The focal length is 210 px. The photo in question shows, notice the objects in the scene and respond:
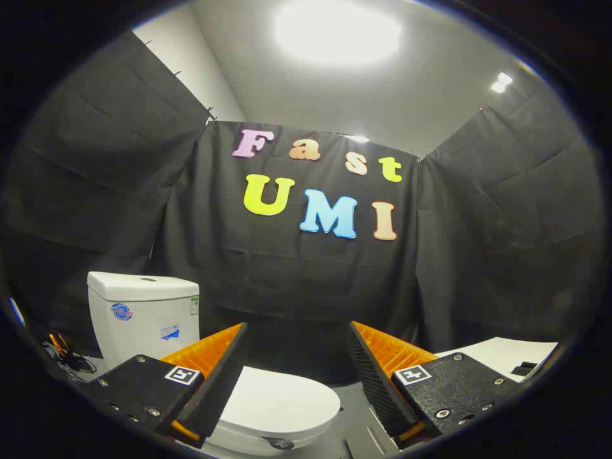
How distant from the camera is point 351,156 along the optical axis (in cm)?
138.4

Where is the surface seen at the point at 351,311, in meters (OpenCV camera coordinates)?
(0.250, 0.508, 1.036)

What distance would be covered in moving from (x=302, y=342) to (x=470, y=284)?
3.110ft

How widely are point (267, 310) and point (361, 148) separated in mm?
1413

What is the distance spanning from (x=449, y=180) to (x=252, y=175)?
127.4cm

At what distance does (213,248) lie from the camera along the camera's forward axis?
1.087 metres

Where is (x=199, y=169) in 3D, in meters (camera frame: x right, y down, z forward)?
(-0.698, -0.465, 1.206)

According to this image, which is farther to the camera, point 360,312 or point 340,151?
point 340,151

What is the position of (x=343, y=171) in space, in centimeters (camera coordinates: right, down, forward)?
(24.9, -44.8, 133.1)

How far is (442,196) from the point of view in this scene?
1134mm

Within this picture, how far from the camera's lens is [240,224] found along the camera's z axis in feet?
3.752

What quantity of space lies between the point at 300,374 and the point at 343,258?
2.734 feet

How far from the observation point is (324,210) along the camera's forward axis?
121.2cm

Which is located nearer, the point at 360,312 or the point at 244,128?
the point at 360,312

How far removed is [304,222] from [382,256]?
50.3 centimetres

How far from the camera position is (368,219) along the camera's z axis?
1.220 metres

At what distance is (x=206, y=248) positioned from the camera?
42.48 inches

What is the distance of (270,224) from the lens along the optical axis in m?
1.161

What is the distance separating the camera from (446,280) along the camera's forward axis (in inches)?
36.75

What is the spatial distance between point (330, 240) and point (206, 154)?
1079mm
